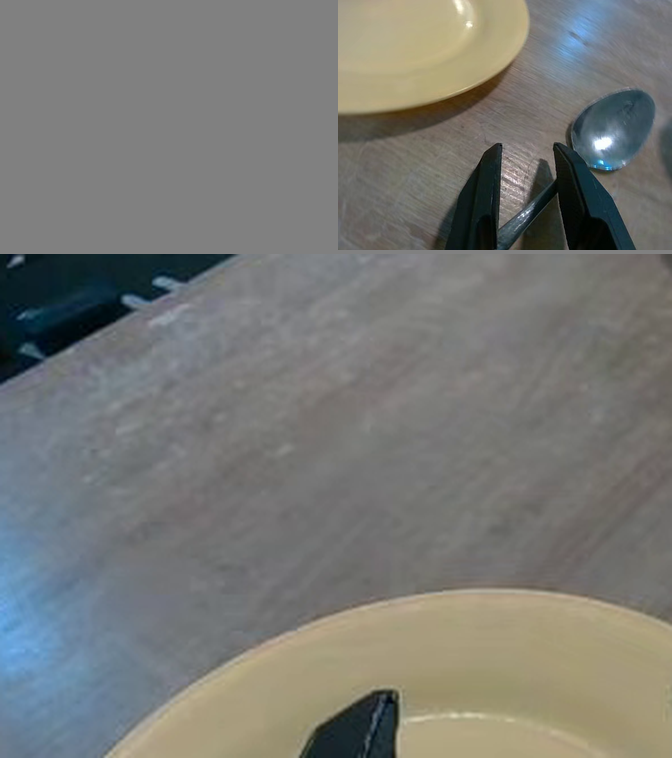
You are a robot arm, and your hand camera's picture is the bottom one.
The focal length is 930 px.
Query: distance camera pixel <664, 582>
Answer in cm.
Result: Looking through the camera, pixel <664, 582> is about 27.4 cm away.
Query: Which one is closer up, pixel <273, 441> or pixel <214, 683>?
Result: Of pixel <273, 441> and pixel <214, 683>, nearest the camera position is pixel <214, 683>.
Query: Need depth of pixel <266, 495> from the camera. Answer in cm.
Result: From the viewpoint of this photo, pixel <266, 495> is 39.1 cm away.
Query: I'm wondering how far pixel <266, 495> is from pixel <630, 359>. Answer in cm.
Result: The real-world distance between pixel <630, 359> and pixel <266, 495> is approximately 16.5 cm.
